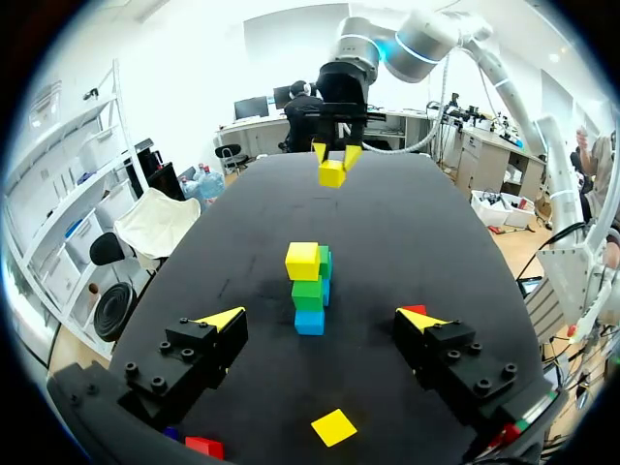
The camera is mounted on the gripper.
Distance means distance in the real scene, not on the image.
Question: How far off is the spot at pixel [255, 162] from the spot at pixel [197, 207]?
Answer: 0.73 meters

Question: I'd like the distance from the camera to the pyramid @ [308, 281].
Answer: 0.22 meters

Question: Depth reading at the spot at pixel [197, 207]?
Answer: 1.18 meters

